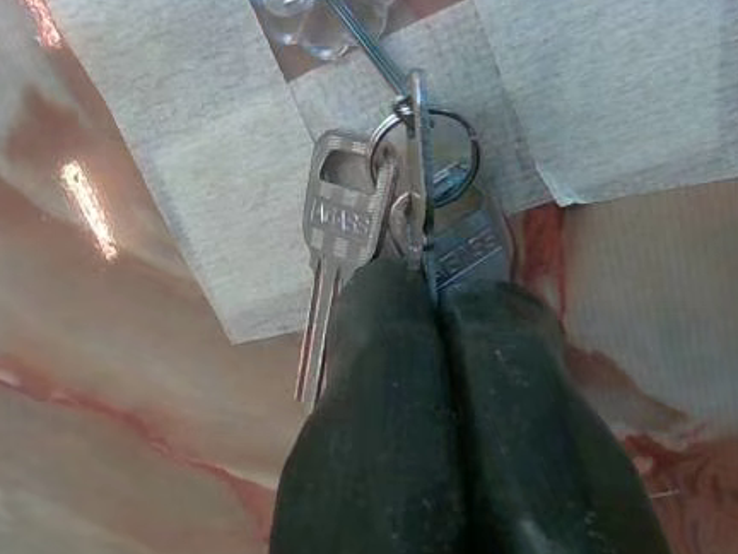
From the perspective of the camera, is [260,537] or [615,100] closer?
[615,100]

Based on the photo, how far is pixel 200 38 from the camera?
0.108 metres

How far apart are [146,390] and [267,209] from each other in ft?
0.189

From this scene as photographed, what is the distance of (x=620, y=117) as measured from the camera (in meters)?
0.099

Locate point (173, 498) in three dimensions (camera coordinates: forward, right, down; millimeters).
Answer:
(169, -47, 54)

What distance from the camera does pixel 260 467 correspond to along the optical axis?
0.156 metres

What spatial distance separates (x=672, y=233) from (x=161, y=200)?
0.087 m

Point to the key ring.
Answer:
(451, 151)

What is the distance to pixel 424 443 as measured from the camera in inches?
2.46

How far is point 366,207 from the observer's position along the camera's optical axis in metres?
0.115

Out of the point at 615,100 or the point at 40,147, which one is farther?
the point at 40,147

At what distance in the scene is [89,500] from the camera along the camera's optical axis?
177 mm

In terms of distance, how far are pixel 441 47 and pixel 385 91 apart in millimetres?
11

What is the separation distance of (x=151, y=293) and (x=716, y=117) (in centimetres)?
10.4

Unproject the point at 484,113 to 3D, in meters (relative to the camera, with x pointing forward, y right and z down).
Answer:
(0.103, 0.017, -0.024)

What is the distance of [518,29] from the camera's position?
9.6 cm

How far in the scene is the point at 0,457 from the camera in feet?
0.579

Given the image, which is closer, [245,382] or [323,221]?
[323,221]
